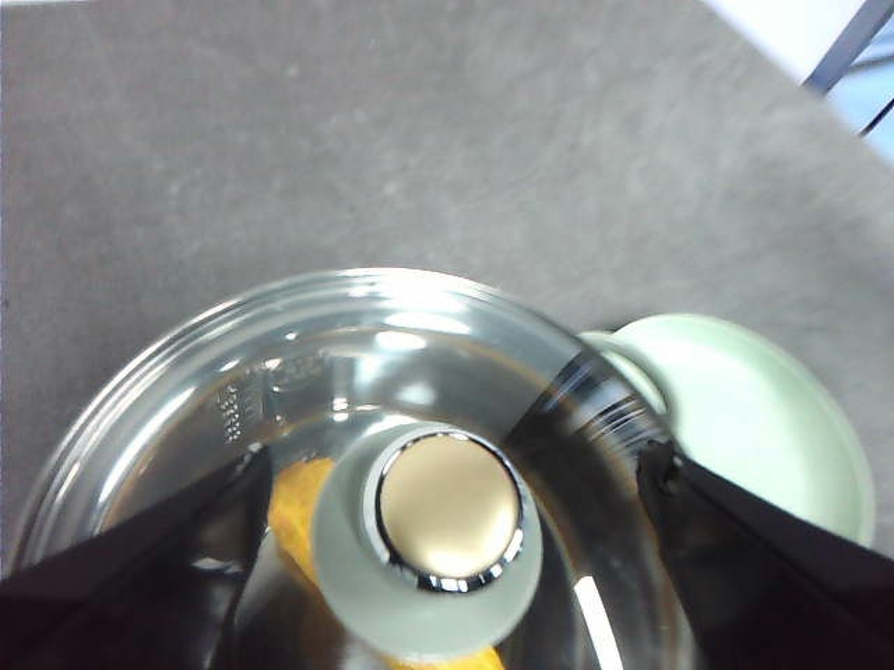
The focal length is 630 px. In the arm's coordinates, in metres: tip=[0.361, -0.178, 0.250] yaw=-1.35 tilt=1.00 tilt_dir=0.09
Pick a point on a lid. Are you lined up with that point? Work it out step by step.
Lid: at (454, 515)
Where the gripper would land if lowered straight down: (422, 537)
Error right in the picture ≈ 0.009 m
Error up in the picture ≈ 0.006 m
Picture right, in the arm's axes = (cos(yaw), sin(yaw)) = (cos(-1.35), sin(-1.35)) = (0.219, -0.976)
Picture up, in the arm's axes = (-sin(yaw), cos(yaw)) = (0.976, 0.219)
Move = error right × picture right + error up × picture up = 0.009 × (0.219, -0.976) + 0.006 × (0.976, 0.219) = (0.008, -0.007) m
Target = tip + move = (0.361, -0.178) + (0.008, -0.007) = (0.369, -0.185) m
Distance to move = √(0.008² + (-0.007)²) = 0.011 m
Lined up (within 0.02 m)? 0.011 < 0.02, so yes
